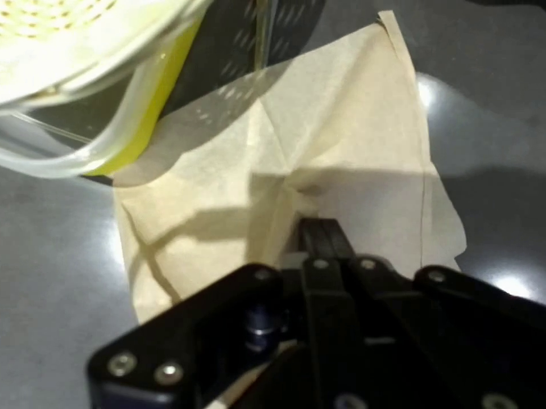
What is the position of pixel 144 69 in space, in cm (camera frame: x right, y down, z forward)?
(-4.4, -4.6, 14.0)

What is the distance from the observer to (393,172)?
0.684 feet

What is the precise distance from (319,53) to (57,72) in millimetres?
143

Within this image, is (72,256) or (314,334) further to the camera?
(72,256)

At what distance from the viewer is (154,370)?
0.084 metres

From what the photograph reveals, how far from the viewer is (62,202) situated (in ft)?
0.671

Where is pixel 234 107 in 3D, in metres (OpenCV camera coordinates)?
(-0.020, -0.050, 0.213)

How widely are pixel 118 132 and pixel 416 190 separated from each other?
14.4 centimetres

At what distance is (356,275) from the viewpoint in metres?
0.125

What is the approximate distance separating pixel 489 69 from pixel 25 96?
0.729ft

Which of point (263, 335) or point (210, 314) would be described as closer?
point (210, 314)

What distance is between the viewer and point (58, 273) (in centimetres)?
20.3

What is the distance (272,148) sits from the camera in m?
0.211

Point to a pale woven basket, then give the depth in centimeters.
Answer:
[51,80], 10.3 centimeters

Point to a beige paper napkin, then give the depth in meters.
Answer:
(366, 130), 0.209 meters

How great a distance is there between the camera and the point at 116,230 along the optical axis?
20.6 cm

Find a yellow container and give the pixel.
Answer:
[150, 125]

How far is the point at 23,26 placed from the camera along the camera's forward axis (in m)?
0.149

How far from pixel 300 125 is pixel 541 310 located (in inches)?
5.26

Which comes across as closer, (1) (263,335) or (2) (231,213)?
(1) (263,335)
